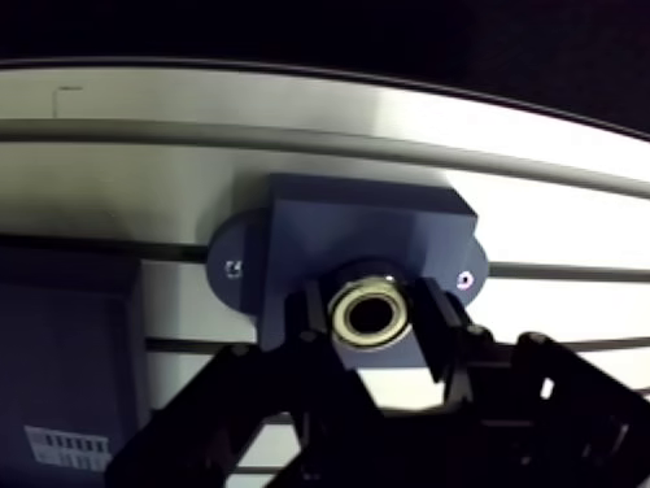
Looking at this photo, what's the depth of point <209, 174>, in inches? approx. 7.1 in
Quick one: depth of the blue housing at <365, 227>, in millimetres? approx. 171 mm
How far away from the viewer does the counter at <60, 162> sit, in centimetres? approx. 16.7 cm
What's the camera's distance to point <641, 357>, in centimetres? approx. 28.2 cm
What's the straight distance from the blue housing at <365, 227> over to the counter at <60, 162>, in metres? approx. 0.116 m
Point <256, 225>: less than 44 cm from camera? yep
